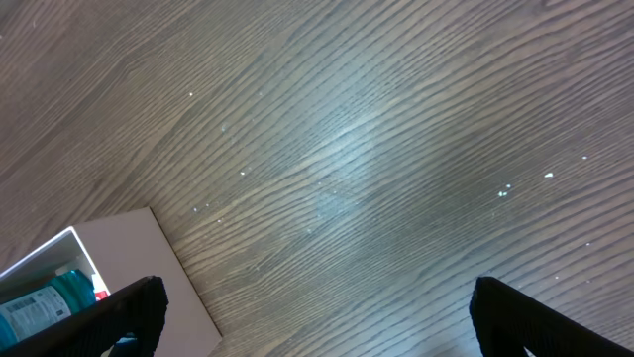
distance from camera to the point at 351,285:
34.7 centimeters.
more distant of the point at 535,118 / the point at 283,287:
The point at 283,287.
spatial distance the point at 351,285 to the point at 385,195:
10.4 centimeters.
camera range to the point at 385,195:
33.0 centimeters.
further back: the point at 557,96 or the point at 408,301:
The point at 408,301.
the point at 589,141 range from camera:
28.6 centimeters.
